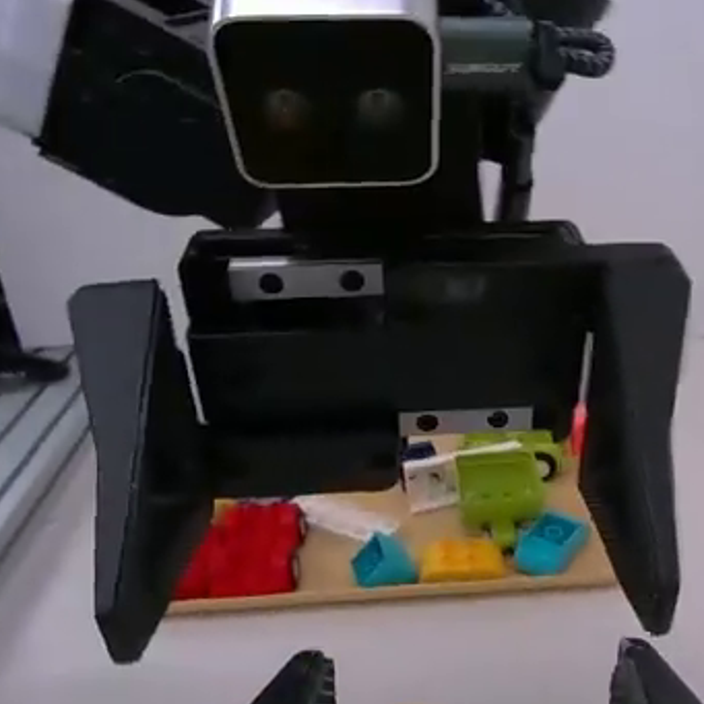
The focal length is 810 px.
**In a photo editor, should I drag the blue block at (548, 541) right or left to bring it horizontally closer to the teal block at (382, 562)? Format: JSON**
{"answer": "left"}

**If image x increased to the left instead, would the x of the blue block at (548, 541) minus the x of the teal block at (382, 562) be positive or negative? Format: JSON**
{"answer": "negative"}

